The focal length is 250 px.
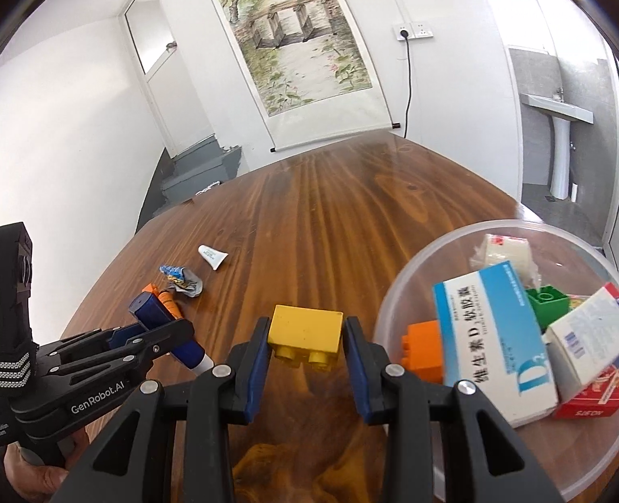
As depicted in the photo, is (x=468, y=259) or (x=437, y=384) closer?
(x=437, y=384)

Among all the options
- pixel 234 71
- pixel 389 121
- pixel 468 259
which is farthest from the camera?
pixel 234 71

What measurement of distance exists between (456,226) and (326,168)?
371mm

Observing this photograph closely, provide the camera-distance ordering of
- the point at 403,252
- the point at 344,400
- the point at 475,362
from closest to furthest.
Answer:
the point at 475,362 < the point at 344,400 < the point at 403,252

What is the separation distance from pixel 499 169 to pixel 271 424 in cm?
135.1

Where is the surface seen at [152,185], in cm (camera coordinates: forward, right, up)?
(183.9, -139.7, 60.3)

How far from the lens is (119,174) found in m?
1.495

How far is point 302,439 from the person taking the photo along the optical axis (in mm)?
128

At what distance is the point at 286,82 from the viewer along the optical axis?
113.5 cm

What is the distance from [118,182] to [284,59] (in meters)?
1.540

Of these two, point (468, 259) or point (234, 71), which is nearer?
point (468, 259)

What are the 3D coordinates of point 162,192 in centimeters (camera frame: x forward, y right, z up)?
(195.1, -134.9, 55.7)

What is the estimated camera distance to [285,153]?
144.7 centimetres

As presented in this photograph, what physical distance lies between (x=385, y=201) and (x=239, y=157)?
1.490 meters

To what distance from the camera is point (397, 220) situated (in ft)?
0.959

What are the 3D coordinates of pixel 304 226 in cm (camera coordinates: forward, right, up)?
(35.2, -0.7, 3.5)

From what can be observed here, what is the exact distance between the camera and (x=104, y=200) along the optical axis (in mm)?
1393

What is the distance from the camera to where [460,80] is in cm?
75.7

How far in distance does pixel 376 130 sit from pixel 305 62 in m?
0.523

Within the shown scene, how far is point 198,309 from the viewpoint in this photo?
0.278 m

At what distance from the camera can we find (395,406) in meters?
0.061

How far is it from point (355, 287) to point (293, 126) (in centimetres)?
132.5
